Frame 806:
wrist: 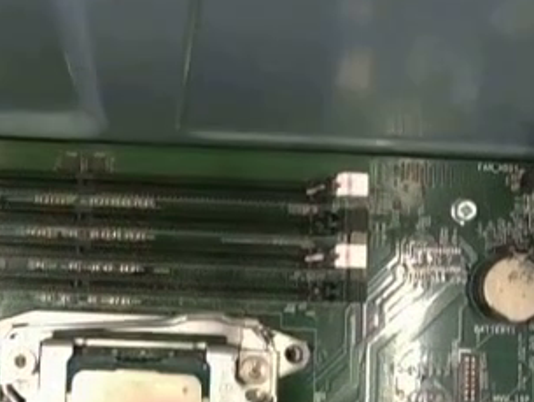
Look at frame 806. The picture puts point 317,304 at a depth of 217 millimetres.
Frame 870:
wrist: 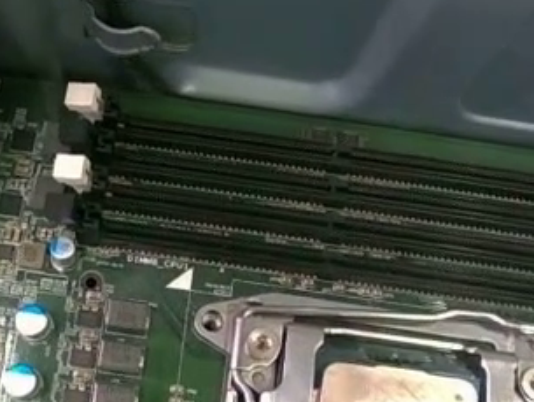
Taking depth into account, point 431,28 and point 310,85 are 38 millimetres apart.
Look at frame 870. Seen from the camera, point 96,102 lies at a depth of 177 millimetres.
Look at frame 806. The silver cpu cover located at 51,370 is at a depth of 193 millimetres.
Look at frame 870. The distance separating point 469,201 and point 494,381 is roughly 49 millimetres.
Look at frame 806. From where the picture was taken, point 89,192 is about 209 millimetres away.
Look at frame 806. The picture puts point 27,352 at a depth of 193 millimetres.
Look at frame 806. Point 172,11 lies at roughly 134 millimetres from the camera.
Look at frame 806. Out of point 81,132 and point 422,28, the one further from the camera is point 81,132.
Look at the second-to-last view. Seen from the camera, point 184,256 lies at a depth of 211 millimetres.
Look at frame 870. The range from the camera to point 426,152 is 203 millimetres.
